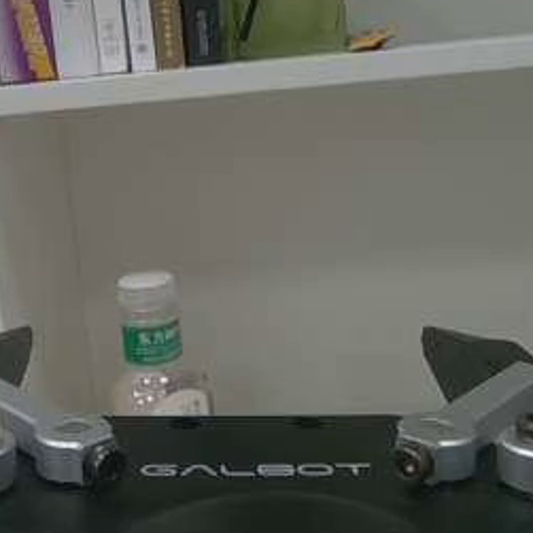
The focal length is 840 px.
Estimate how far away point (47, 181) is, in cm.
71.4
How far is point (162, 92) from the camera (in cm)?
53.2
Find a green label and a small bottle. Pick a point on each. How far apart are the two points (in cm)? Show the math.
Green label: at (147, 342), depth ≈ 57.2 cm
Small bottle: at (156, 385), depth ≈ 57.2 cm
Difference across the image ≈ 3.0 cm
Depth difference = 57.2 − 57.2 = 0.0 cm
Distance = √(difference across the image² + depth difference²) = √(3.0² + 0.0²) = 3.0 cm
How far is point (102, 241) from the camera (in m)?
0.797
